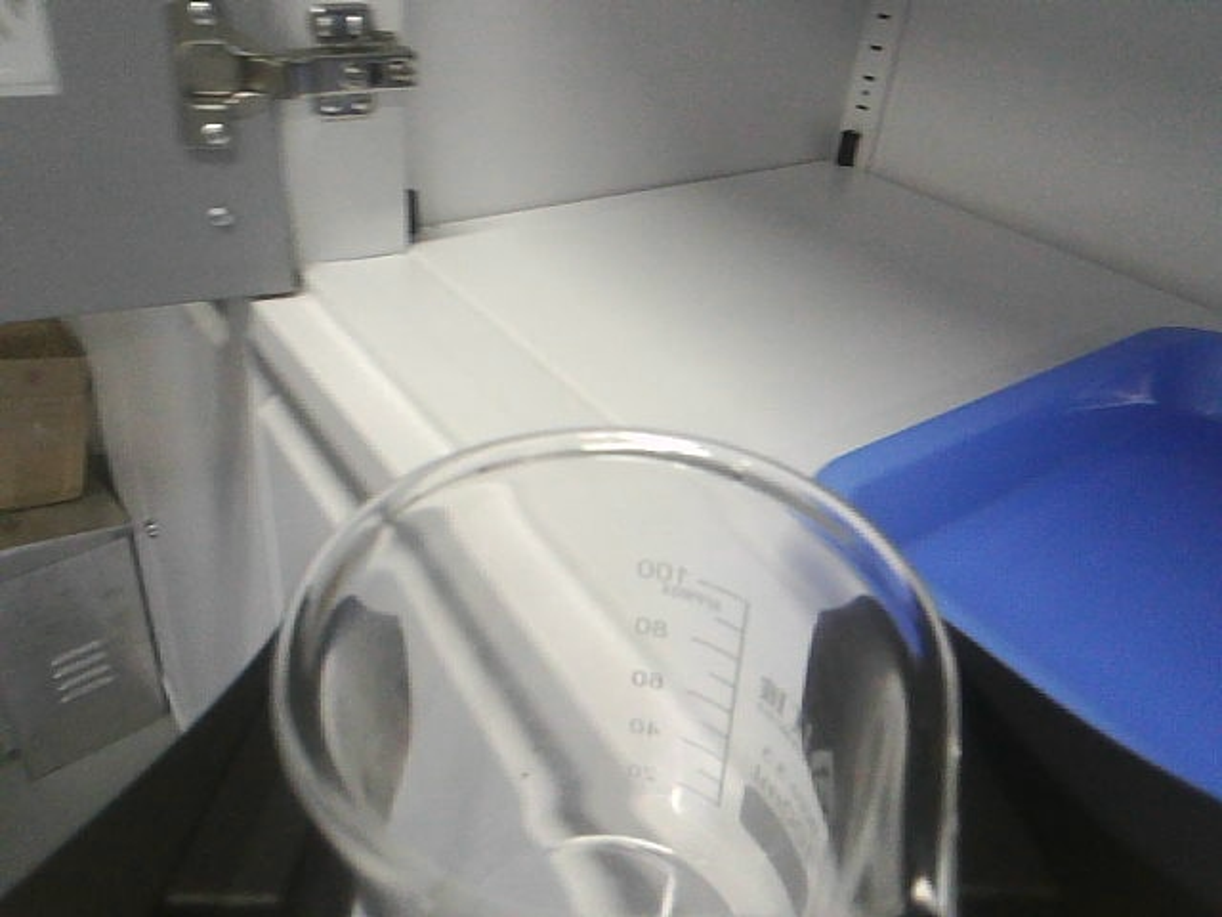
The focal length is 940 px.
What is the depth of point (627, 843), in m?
0.131
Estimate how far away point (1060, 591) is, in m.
0.317
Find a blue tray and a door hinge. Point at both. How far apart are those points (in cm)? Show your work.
Blue tray: pixel (1054, 507), depth ≈ 35.8 cm
Door hinge: pixel (231, 77), depth ≈ 38.9 cm
Difference in the image plane ≈ 36.6 cm
Depth difference = 38.9 − 35.8 = 3.1 cm
Total distance = √(difference in the image plane² + depth difference²) = √(36.6² + 3.1²) = 36.7 cm
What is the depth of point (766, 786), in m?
0.122
